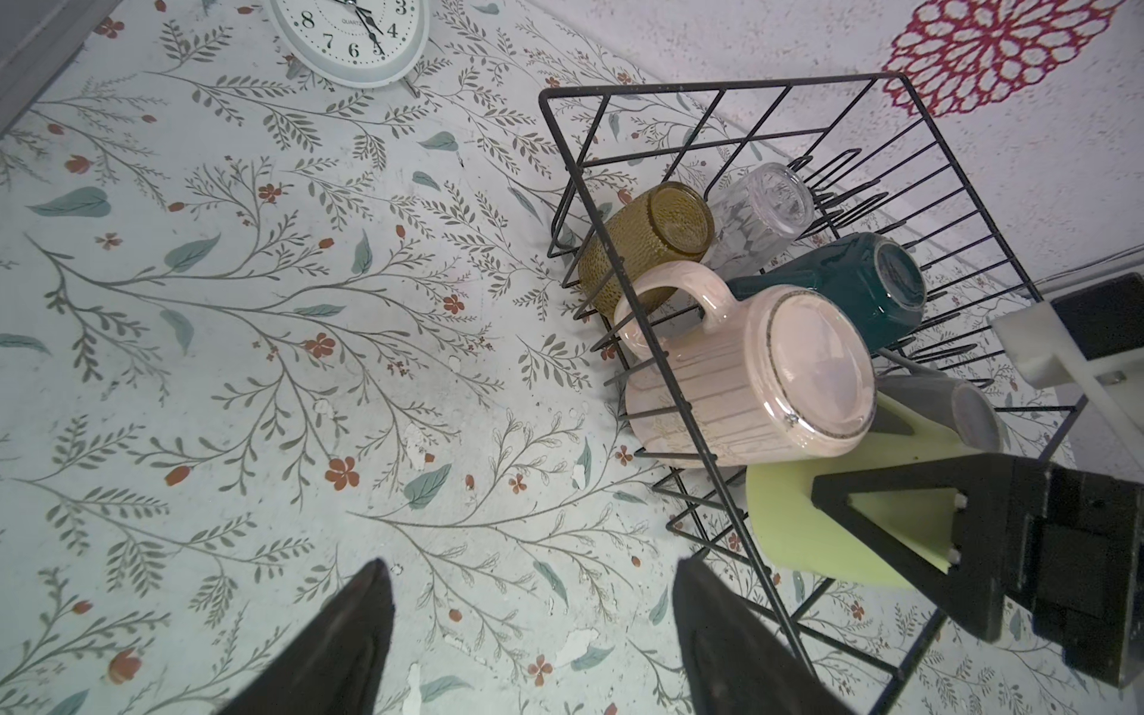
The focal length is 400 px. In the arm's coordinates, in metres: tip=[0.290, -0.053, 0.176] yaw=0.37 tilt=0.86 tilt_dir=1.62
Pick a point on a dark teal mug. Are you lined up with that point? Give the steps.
Dark teal mug: at (868, 290)
Going straight down, the gripper lands at: (451, 532)
Offset right in the picture ≈ 0.219 m
Offset up in the picture ≈ 0.127 m
Picture right, in the arm's axes = (cos(yaw), sin(yaw)) = (cos(0.37), sin(0.37)) = (0.932, 0.362)
Picture up, in the arm's axes = (-sin(yaw), cos(yaw)) = (-0.362, 0.932)
Move = offset right × picture right + offset up × picture up = 0.219 × (0.932, 0.362) + 0.127 × (-0.362, 0.932) = (0.158, 0.198) m
Target = tip + move = (0.290, -0.053) + (0.158, 0.198) = (0.448, 0.145) m
Length of the move = √(0.158² + 0.198²) = 0.253 m
Lined up (within 0.02 m)? 0.253 ≥ 0.02, so no
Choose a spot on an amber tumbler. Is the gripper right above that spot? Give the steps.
Amber tumbler: at (649, 246)
Going straight down, the gripper lands at: (451, 532)
Offset right in the picture ≈ 0.091 m
Offset up in the picture ≈ 0.148 m
Picture right, in the arm's axes = (cos(yaw), sin(yaw)) = (cos(0.37), sin(0.37)) = (0.932, 0.362)
Picture up, in the arm's axes = (-sin(yaw), cos(yaw)) = (-0.362, 0.932)
Move = offset right × picture right + offset up × picture up = 0.091 × (0.932, 0.362) + 0.148 × (-0.362, 0.932) = (0.031, 0.171) m
Target = tip + move = (0.290, -0.053) + (0.031, 0.171) = (0.321, 0.118) m
Length of the move = √(0.031² + 0.171²) = 0.174 m
Lined up (within 0.02 m)? 0.174 ≥ 0.02, so no
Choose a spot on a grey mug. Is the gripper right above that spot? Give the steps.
Grey mug: at (967, 410)
Going straight down, the gripper lands at: (451, 532)
Offset right in the picture ≈ 0.293 m
Offset up in the picture ≈ 0.066 m
Picture right, in the arm's axes = (cos(yaw), sin(yaw)) = (cos(0.37), sin(0.37)) = (0.932, 0.362)
Picture up, in the arm's axes = (-sin(yaw), cos(yaw)) = (-0.362, 0.932)
Move = offset right × picture right + offset up × picture up = 0.293 × (0.932, 0.362) + 0.066 × (-0.362, 0.932) = (0.249, 0.168) m
Target = tip + move = (0.290, -0.053) + (0.249, 0.168) = (0.539, 0.115) m
Length of the move = √(0.249² + 0.168²) = 0.300 m
Lined up (within 0.02 m)? 0.300 ≥ 0.02, so no
